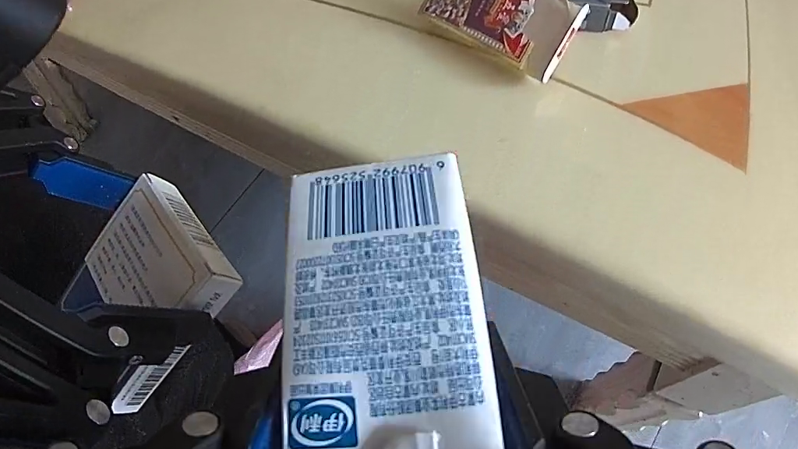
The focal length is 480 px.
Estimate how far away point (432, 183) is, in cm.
10.4
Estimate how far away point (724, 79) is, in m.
0.30
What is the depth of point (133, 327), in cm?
12.9
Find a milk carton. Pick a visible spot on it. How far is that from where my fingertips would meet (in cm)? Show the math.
Where the fingertips would meet: at (393, 346), depth ~ 12.9 cm
Milk carton: at (393, 439), depth ~ 7.6 cm
Ahead = object depth - fingertip depth = 7.6 - 12.9 = -5.3 cm
Right of the fingertips ~ 0.0 cm
Down from the fingertips ~ 0.2 cm
Total distance = sqrt(ahead**2 + right**2 + down**2) = sqrt((-5.3)**2 + 0.0**2 + 0.2**2) = 5.3 cm
